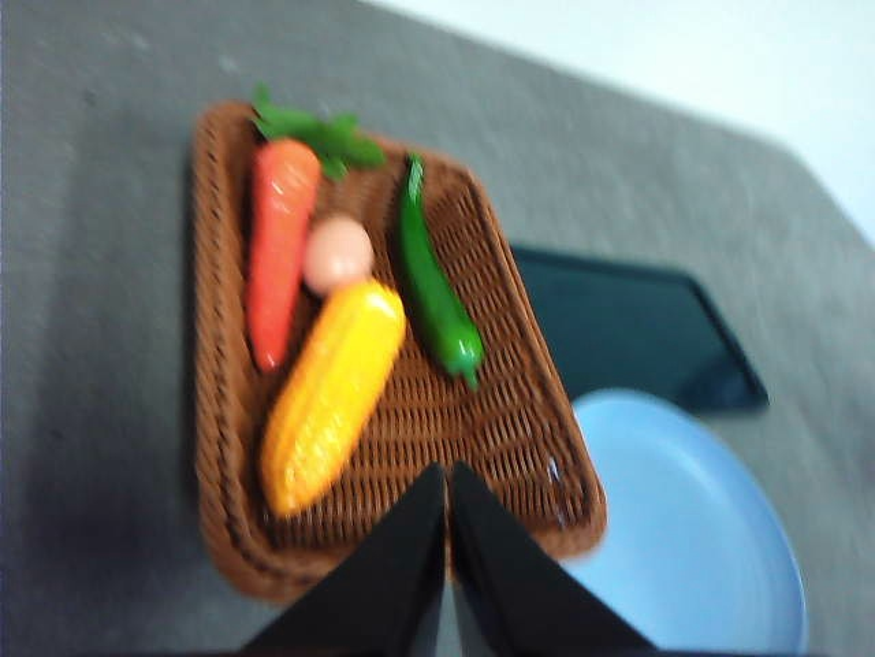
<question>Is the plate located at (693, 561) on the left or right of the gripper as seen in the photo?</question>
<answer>right</answer>
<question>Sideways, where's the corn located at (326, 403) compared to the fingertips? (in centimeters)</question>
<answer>left by 5.9 cm</answer>
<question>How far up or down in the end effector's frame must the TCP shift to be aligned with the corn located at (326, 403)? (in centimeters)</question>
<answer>down by 6.4 cm</answer>
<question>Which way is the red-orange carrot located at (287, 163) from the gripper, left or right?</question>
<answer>left</answer>
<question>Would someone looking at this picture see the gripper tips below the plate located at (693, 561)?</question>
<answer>no</answer>
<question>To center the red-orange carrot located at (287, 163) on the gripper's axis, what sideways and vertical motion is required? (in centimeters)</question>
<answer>left by 9.4 cm / up by 3.5 cm</answer>
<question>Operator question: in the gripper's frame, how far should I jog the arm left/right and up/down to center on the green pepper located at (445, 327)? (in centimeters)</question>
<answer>left by 0.3 cm / down by 6.1 cm</answer>
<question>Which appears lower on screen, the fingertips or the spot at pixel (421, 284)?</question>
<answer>the fingertips</answer>
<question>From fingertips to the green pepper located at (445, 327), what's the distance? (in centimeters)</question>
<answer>approx. 25.7 cm</answer>
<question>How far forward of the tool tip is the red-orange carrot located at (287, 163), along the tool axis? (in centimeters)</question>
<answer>approx. 26.8 cm</answer>
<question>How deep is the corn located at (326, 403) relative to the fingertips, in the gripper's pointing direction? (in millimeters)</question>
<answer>approx. 158 mm</answer>
